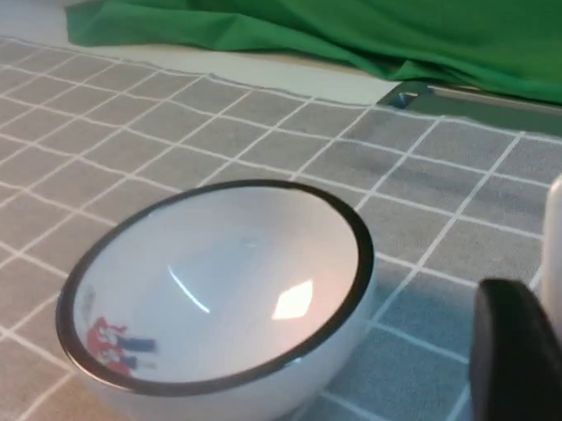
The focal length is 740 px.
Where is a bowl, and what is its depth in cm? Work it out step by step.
Position in the image: (212, 312)
Opposite edges: (59, 300), (372, 300)
Size in the image = 372 - 59 = 313 px
Physical size ≈ 11.2 cm
Distance = focal length · physical size / size in the image = 740 · 11.2 / 313 = 26.5 cm
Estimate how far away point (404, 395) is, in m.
0.27
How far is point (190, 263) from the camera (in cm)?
29.9
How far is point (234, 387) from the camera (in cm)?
21.7
